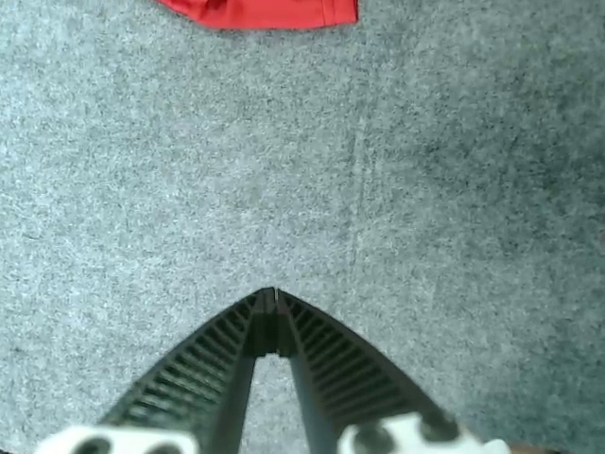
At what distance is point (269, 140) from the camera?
24.8 cm

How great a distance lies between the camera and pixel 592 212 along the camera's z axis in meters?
0.21

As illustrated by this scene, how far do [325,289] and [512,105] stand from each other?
138 millimetres

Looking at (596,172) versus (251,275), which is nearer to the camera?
(596,172)

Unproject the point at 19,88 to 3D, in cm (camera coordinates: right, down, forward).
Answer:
(-18.7, -9.3, 28.4)

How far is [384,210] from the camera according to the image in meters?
0.23

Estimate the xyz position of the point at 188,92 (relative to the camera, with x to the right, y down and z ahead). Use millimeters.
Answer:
(-67, -81, 257)

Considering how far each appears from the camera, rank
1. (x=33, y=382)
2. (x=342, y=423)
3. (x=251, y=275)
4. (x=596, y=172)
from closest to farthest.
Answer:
(x=342, y=423) < (x=596, y=172) < (x=251, y=275) < (x=33, y=382)

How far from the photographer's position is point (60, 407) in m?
0.29

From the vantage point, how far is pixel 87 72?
27.2 centimetres

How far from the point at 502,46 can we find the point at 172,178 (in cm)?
19.7

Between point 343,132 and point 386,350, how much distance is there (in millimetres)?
124

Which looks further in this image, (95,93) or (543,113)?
(95,93)

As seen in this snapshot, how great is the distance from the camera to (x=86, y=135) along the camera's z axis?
275mm

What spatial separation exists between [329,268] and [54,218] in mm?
187

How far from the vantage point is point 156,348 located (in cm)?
27.3

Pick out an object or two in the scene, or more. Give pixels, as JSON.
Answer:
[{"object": "red shirt", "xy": [260, 10]}]

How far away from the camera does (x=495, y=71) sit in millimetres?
218
